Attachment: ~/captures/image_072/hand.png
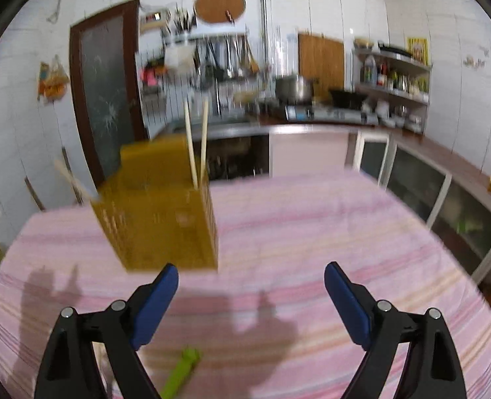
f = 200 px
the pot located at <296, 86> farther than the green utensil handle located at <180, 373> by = 88 centimeters.
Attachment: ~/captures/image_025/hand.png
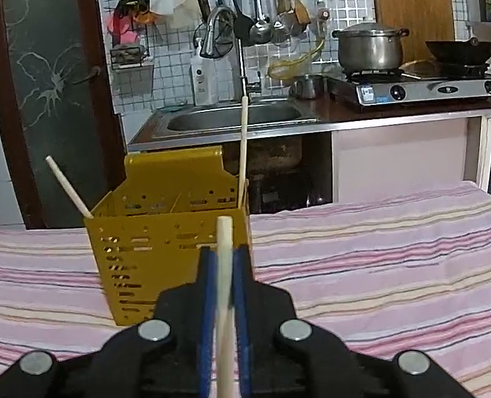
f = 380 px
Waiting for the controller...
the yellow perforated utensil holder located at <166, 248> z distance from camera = 34 centimeters.
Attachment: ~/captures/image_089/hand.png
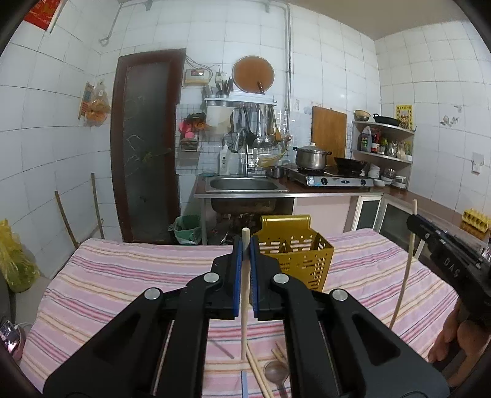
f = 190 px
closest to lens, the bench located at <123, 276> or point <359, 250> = The bench located at <123, 276>.
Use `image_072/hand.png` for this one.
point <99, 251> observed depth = 30 centimeters.
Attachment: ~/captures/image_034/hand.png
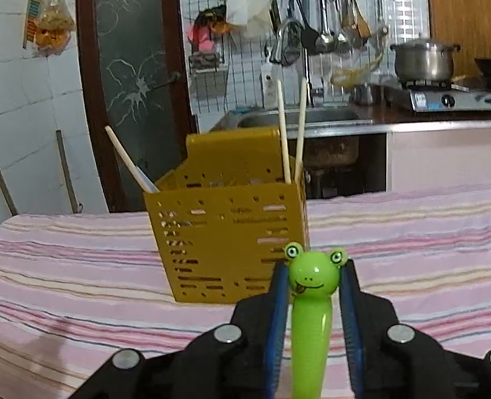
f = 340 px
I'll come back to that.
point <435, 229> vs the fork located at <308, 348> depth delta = 28 centimeters.
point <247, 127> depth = 119 centimeters.
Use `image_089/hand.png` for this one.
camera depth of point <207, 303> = 6 centimeters.
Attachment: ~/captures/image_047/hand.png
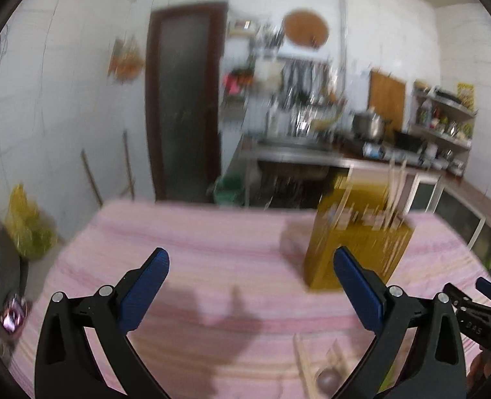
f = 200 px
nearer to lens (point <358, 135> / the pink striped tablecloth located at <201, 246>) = The pink striped tablecloth located at <201, 246>.
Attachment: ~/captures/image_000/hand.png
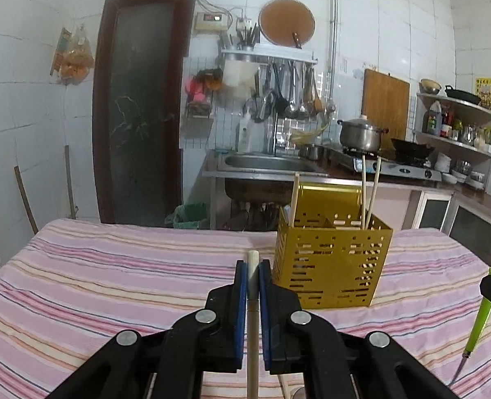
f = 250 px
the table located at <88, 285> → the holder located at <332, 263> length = 35 centimeters.
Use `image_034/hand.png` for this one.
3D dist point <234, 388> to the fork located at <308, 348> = 5 centimeters.
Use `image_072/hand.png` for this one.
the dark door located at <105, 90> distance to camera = 111 centimeters.
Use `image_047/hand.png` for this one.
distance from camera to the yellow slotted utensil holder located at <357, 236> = 22 centimeters.
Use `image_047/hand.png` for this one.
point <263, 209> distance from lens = 147 centimeters.
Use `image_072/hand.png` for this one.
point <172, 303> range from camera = 22 centimeters.
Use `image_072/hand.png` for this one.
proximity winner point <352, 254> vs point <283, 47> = Point <352, 254>.
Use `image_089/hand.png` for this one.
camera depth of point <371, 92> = 164 centimeters.
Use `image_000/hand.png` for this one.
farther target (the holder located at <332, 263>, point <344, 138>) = Point <344, 138>.
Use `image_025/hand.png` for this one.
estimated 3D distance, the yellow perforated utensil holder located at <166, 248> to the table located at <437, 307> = 27 centimeters.
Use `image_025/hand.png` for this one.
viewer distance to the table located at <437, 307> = 35 centimeters.
